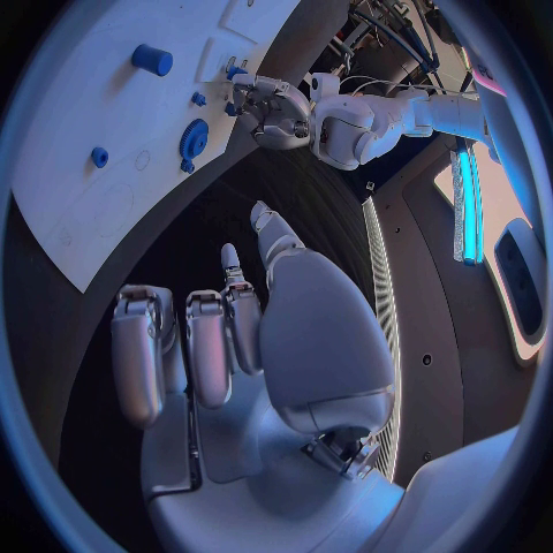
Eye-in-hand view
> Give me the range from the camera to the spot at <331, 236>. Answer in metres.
1.329
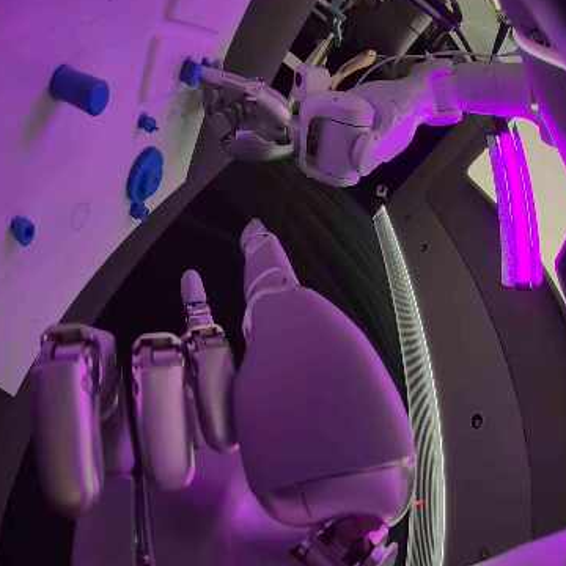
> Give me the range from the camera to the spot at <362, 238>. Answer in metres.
2.248
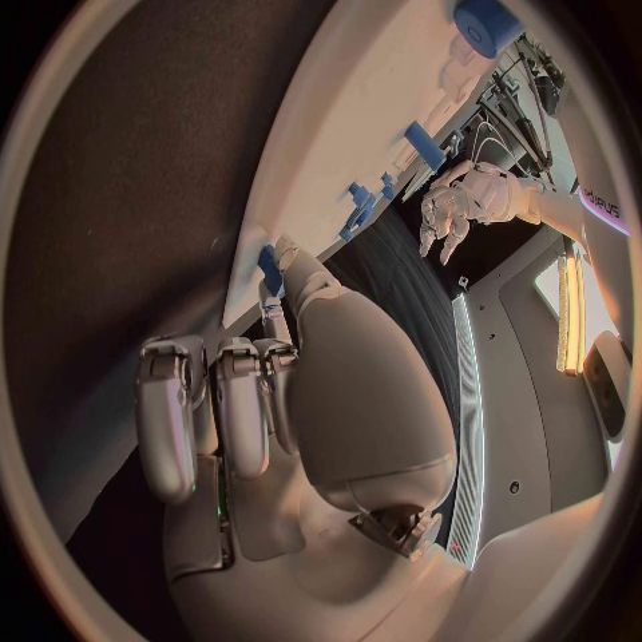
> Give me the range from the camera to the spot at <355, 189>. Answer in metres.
0.124
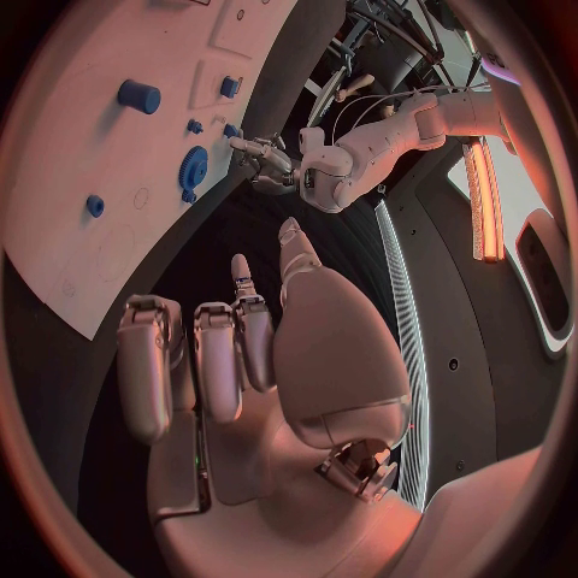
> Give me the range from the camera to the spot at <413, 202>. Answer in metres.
1.847
